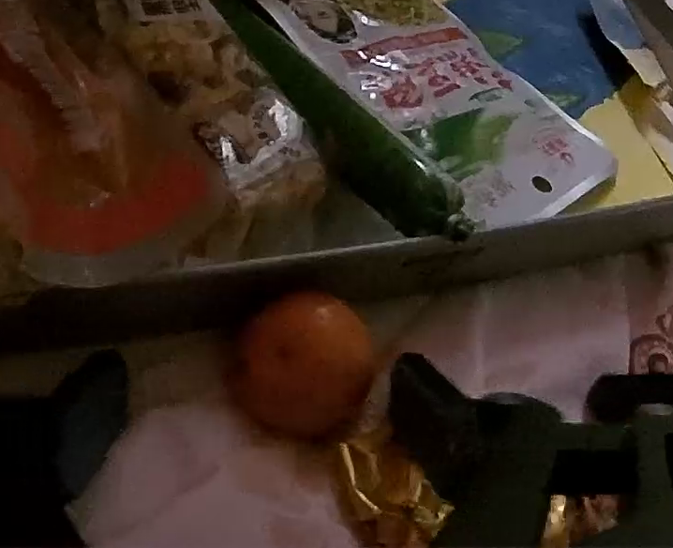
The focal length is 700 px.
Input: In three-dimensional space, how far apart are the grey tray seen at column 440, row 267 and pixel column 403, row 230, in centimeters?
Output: 1.5 cm
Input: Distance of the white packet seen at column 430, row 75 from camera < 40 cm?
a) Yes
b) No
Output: a
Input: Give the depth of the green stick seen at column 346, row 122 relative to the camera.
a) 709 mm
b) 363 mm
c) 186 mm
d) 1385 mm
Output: c
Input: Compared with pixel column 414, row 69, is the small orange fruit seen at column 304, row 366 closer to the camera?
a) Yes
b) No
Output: a
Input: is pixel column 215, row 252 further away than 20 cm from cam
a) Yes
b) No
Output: b
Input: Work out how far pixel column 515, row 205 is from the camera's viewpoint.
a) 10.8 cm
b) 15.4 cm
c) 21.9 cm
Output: c
